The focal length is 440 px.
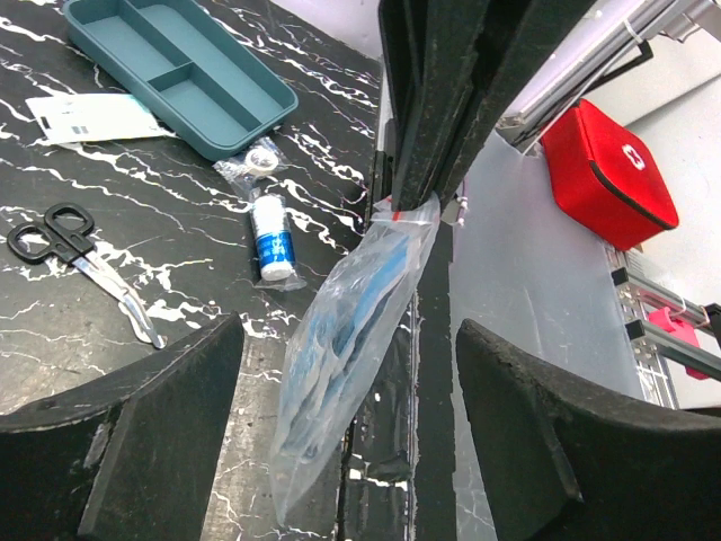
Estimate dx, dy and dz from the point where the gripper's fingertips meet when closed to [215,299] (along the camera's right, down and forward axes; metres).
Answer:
(-0.121, 0.004, 0.246)

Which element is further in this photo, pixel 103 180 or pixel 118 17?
pixel 118 17

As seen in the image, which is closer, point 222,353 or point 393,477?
point 222,353

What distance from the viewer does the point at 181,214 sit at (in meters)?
0.417

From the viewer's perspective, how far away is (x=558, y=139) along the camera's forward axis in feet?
2.865

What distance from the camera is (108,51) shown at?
0.428 meters

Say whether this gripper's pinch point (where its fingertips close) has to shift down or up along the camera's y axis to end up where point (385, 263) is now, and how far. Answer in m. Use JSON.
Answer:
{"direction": "up", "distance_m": 0.022}

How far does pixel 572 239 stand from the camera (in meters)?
0.786

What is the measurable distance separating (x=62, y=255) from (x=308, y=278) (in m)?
0.215

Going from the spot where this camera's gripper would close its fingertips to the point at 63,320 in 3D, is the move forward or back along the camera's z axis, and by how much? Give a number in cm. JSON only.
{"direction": "forward", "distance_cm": 17.8}

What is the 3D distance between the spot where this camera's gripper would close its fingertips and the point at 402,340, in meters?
0.343

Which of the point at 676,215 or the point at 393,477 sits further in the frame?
the point at 676,215

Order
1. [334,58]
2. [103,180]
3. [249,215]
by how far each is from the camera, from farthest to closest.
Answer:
[334,58] → [249,215] → [103,180]

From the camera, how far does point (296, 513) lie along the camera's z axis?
0.347 meters

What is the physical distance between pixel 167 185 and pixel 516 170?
24.17 inches

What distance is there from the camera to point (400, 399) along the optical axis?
0.447 meters

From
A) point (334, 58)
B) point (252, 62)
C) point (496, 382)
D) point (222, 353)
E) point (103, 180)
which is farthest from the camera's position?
point (334, 58)

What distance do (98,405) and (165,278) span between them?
12.88 inches

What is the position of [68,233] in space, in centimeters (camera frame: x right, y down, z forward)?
(-22.9, -3.2, 35.2)

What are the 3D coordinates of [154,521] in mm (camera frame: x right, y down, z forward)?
(-39, 49, 87)

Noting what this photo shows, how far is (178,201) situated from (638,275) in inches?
31.24

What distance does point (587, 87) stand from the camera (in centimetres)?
74.0

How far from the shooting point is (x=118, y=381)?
0.297ft

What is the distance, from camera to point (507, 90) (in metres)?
0.115

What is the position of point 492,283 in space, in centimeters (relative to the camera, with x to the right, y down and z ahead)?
(19.4, 1.4, 60.9)

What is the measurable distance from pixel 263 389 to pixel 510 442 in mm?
309

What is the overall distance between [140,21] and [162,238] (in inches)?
10.51
